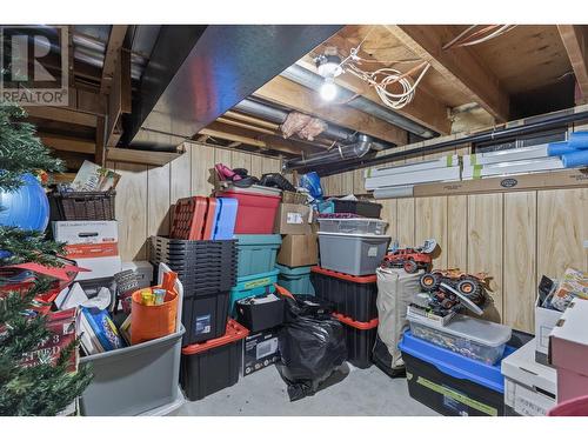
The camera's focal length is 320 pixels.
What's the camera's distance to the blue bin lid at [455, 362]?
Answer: 1.68 m
